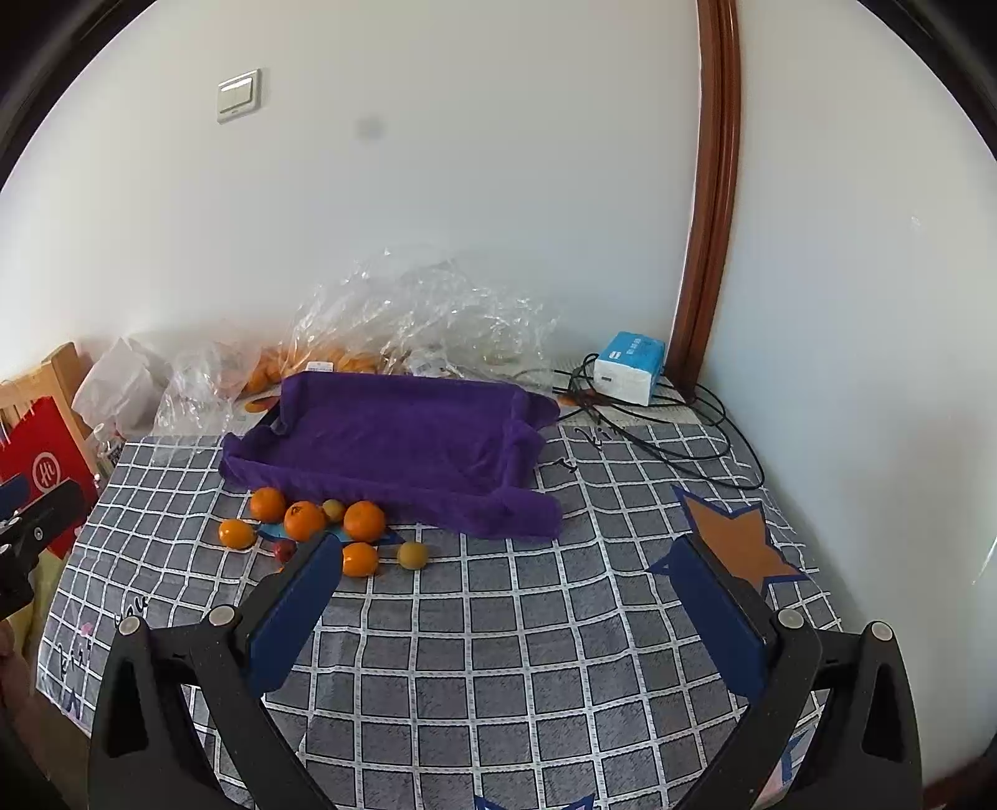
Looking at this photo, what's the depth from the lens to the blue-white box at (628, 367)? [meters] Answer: About 0.526 meters.
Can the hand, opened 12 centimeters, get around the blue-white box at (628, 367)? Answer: yes
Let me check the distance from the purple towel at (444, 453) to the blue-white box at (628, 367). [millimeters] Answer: 285 millimeters or so.
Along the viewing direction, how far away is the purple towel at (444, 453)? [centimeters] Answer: Close to 43.7 centimeters.
